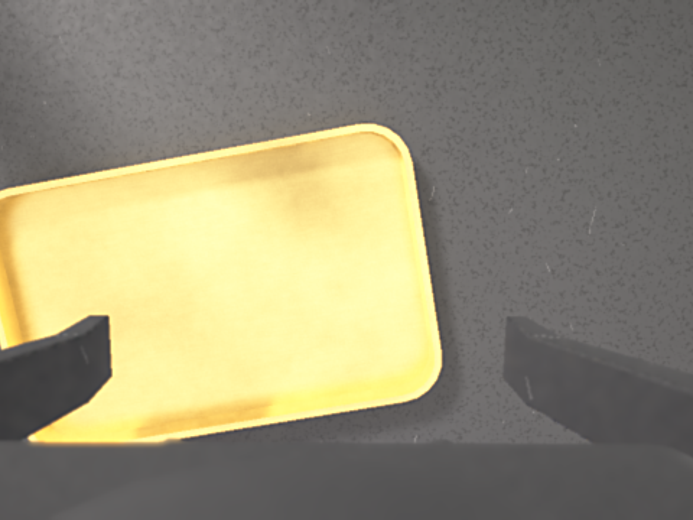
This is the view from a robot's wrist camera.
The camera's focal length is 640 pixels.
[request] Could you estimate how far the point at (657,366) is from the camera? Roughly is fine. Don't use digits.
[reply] thirteen centimetres
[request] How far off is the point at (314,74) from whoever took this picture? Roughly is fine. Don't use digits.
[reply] forty-one centimetres
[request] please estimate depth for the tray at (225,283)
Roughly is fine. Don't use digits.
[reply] forty-two centimetres
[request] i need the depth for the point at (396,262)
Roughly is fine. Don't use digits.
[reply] forty-two centimetres
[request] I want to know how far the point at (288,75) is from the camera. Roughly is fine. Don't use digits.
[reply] forty-one centimetres
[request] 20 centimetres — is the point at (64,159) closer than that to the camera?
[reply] no
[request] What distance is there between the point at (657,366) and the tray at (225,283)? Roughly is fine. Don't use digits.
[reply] thirty-three centimetres
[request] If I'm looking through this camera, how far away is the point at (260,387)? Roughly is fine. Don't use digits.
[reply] forty-three centimetres
